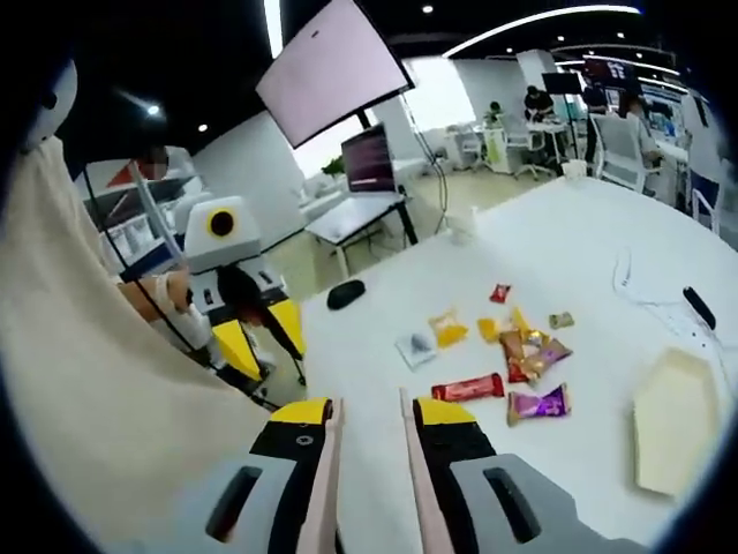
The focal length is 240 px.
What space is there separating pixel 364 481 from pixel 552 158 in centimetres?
415.3

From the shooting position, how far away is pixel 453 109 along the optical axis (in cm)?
393.0

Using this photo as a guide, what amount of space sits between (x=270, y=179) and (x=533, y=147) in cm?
431.4

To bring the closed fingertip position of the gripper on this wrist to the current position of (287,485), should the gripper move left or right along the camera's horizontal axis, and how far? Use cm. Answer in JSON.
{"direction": "left", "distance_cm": 3.3}

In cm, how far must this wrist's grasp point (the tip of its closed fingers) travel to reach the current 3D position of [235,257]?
18.6

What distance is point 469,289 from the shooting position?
1.470ft

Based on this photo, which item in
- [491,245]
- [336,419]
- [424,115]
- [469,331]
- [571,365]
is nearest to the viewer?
[336,419]

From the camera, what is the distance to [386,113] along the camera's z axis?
391.2 cm

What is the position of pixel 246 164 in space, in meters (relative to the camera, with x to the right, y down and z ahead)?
(-2.317, -2.223, 3.636)

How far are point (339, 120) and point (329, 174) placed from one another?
6.785 ft

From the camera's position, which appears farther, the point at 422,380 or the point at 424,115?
the point at 424,115

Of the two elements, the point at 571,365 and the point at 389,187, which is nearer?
the point at 571,365

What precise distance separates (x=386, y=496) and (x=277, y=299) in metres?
0.26

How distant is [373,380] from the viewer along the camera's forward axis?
369mm

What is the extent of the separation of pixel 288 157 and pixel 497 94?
4786mm

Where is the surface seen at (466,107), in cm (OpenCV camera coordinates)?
(198.7, -379.4, 390.9)

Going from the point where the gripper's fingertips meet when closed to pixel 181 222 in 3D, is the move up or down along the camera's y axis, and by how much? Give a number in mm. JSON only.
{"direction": "up", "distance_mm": 118}

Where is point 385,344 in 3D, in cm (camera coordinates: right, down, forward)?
(2.2, 10.3, 42.2)

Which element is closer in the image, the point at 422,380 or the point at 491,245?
the point at 422,380

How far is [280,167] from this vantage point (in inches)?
150.66

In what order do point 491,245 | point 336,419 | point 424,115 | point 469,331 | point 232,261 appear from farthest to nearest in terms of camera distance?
point 424,115 → point 491,245 → point 469,331 → point 232,261 → point 336,419

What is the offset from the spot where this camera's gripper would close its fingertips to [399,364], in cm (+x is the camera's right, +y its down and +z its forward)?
(3.1, 6.9, 24.9)

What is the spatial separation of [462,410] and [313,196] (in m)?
2.53

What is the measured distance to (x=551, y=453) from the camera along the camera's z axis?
0.17 metres

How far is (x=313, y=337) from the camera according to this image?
51.4cm

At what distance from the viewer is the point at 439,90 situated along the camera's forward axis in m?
3.72

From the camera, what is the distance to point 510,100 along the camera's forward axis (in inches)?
148.48
